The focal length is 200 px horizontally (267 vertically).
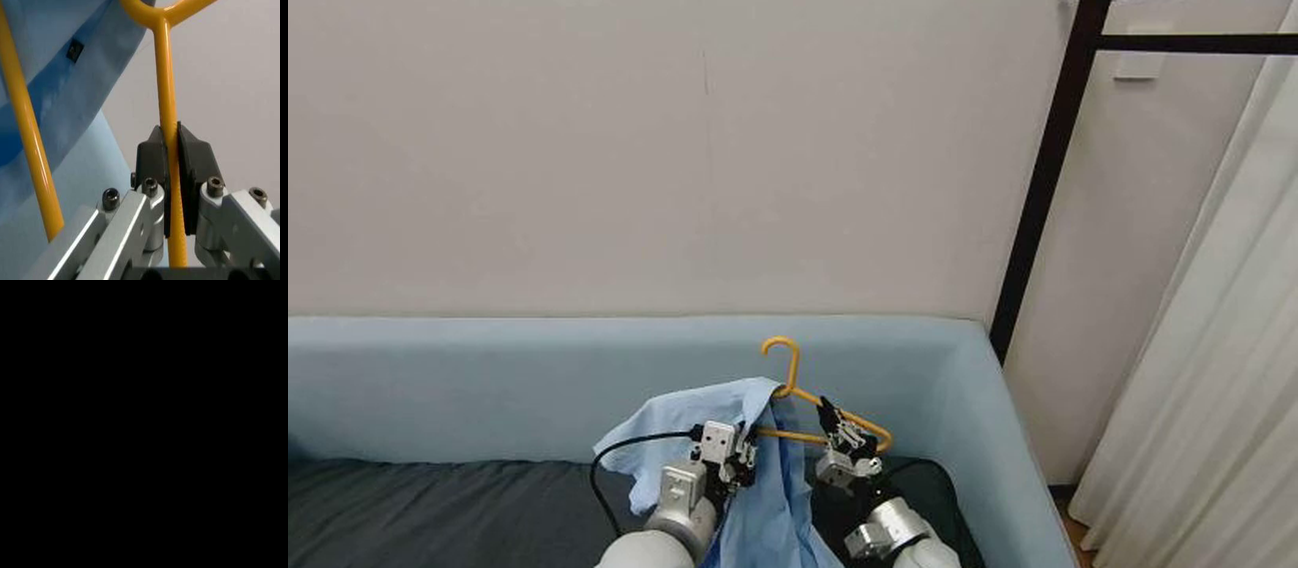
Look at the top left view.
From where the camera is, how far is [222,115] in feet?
1.795

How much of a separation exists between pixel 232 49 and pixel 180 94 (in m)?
0.197

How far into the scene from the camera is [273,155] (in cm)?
54.6

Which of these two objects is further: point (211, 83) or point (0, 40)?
point (211, 83)

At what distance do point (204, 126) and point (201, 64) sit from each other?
0.137 meters

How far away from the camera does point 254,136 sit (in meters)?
0.548

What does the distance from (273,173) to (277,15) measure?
364mm

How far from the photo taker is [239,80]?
1.839ft

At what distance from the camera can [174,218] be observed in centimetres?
12.3

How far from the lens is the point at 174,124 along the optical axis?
0.417ft

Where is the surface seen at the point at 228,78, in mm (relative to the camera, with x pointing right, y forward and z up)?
(260, 559, 136)

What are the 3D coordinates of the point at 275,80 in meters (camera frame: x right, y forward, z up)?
(0.412, 0.568, 0.137)

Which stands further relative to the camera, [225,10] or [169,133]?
[225,10]

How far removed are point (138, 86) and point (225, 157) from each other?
285mm

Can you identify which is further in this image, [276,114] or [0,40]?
[276,114]

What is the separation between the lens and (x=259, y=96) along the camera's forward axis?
56.0cm

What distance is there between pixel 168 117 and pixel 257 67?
22.59 inches

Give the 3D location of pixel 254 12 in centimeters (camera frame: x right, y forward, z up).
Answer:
(35.7, 58.4, 29.7)

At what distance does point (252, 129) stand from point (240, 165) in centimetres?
9.0

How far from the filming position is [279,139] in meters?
0.552

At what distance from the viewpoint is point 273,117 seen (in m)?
0.557
